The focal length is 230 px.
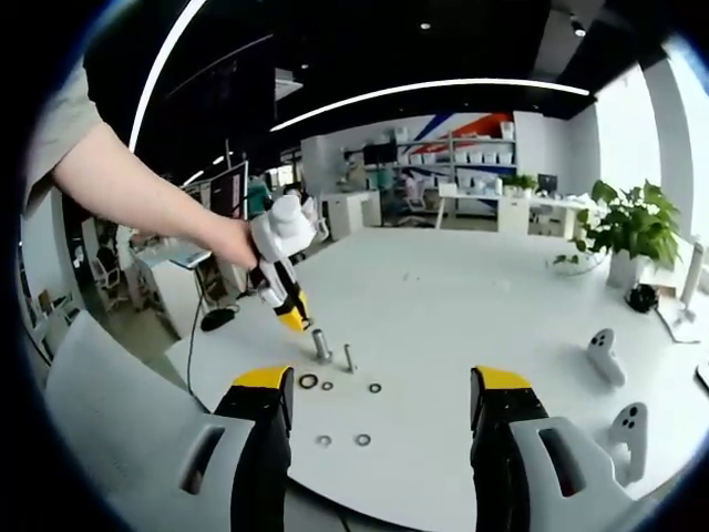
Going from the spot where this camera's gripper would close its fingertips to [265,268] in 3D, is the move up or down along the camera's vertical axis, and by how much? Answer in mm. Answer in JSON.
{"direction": "up", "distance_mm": 52}

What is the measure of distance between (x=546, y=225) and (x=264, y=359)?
16.520 ft

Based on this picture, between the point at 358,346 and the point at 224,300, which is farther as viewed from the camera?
the point at 224,300

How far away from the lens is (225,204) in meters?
0.754

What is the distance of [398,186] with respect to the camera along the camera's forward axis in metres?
4.333

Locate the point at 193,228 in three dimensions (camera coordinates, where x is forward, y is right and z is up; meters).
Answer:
(0.226, -0.224, 0.047)

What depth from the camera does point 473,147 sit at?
14.838 ft

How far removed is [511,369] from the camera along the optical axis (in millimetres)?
316

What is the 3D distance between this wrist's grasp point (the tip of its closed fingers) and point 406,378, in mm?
253

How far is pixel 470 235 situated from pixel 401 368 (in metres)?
0.858

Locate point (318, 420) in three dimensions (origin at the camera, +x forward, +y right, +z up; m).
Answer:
(0.276, -0.079, -0.220)

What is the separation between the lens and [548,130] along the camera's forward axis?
3458 millimetres

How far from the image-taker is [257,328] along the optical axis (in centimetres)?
50.2

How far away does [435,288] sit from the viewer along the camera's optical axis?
61.1 cm

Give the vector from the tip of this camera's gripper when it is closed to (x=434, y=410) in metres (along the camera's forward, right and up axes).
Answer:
(0.150, 0.075, -0.148)

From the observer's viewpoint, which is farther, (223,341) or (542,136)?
(542,136)

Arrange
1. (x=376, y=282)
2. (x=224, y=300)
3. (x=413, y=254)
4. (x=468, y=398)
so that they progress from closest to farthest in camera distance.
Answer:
1. (x=468, y=398)
2. (x=376, y=282)
3. (x=413, y=254)
4. (x=224, y=300)

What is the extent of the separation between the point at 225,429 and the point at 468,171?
5612mm

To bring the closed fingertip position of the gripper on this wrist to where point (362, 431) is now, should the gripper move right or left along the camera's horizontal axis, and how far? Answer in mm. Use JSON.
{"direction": "left", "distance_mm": 26}

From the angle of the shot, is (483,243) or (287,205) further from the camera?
(483,243)

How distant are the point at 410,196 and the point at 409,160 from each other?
1.544m

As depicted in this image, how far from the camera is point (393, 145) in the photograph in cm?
373.6

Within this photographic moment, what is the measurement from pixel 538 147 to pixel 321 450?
5.834 m

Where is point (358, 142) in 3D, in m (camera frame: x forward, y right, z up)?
(5.483, -0.394, 3.209)

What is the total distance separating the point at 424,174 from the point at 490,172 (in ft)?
5.127

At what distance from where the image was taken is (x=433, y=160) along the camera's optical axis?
5016 millimetres

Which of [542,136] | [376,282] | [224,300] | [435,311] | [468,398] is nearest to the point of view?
[468,398]
